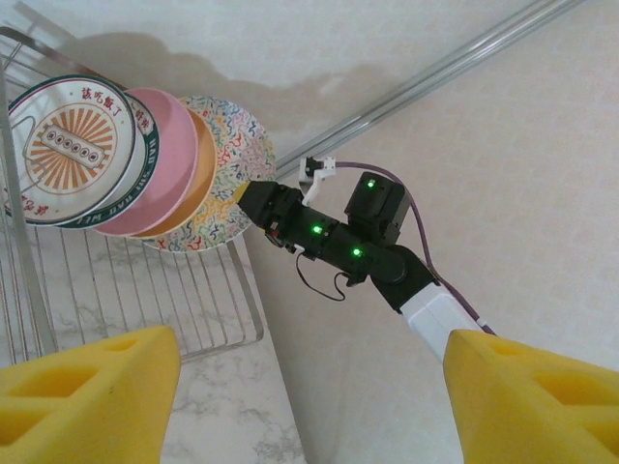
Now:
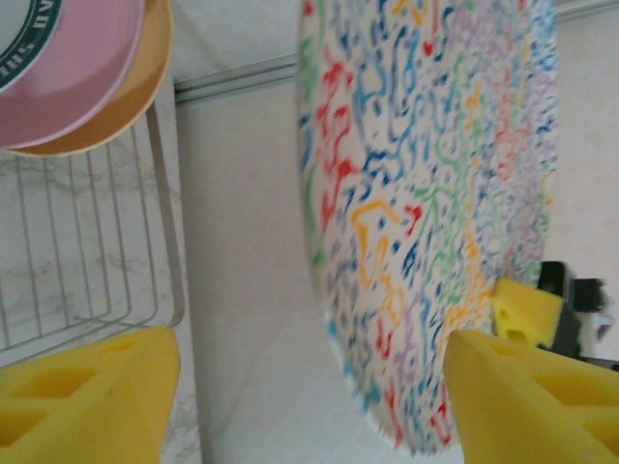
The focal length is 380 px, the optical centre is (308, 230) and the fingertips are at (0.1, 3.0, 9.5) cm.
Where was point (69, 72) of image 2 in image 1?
[165, 183]
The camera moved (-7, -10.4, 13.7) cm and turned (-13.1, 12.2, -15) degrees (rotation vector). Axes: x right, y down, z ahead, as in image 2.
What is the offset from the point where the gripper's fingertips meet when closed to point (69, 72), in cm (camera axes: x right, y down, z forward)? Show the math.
Match in image 1: (165, 183)
Lens distortion: small
With the camera's turn undone = (165, 183) rotated by (13.1, -12.2, 15) degrees = (82, 25)
Shift in y = 25 - 72 = -47 px
Pixels from centre = 25 - 230 = -205 px
Depth = (focal length * move down - pixels from centre * move ahead) / shift = (380 * (-10.4) - (-205) * 13.7) / (-47) = (-3952 - (-2808.5)) / (-47) = -1143.5 / (-47) = 24.3 cm
Right of the camera: about -15.5 cm
Down from the camera: about -10.3 cm
Offset = (right, down, depth) - fingertips = (-15.5, -10.3, 24.3) - (0.1, 3.0, 9.5) = (-15.6, -13.3, 14.8) cm
If I closed now, would that point be between the fingertips? no
